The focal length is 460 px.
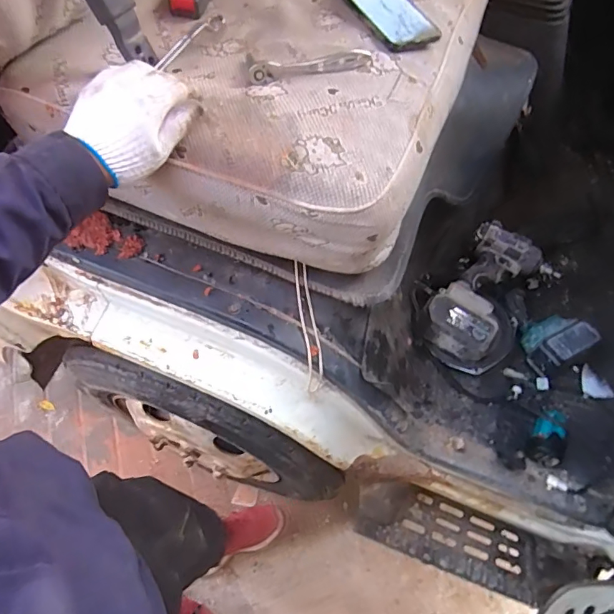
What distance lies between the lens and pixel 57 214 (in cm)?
42.7

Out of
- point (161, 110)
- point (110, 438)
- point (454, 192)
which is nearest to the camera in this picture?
point (161, 110)

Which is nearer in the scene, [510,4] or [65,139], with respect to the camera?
[65,139]

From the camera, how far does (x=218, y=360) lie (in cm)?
68.8

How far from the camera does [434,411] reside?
31.89 inches

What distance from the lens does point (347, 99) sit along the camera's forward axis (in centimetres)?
51.6

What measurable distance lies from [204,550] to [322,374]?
1.242ft

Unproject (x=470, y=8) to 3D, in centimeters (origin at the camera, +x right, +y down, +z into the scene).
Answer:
(23.0, -42.3, 65.1)

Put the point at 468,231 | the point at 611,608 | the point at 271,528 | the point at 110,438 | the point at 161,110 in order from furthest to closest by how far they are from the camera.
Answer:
the point at 110,438 → the point at 271,528 → the point at 468,231 → the point at 611,608 → the point at 161,110

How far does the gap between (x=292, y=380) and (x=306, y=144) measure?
14.13 inches

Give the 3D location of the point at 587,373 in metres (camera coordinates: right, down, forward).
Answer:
(0.502, 0.118, 0.861)

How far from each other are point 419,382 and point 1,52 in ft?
2.43

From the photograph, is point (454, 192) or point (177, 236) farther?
point (454, 192)

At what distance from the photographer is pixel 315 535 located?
1343 mm

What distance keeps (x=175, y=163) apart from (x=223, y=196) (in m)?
0.06

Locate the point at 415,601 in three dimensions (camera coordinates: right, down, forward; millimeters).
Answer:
(280, 762, 1243)

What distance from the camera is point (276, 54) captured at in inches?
22.52

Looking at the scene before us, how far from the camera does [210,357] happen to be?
27.09 inches

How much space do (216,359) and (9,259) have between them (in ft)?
1.12

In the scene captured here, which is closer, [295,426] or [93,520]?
[93,520]

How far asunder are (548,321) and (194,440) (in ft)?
2.39

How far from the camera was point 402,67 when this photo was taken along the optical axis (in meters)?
0.56

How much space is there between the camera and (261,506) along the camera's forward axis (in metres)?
1.32
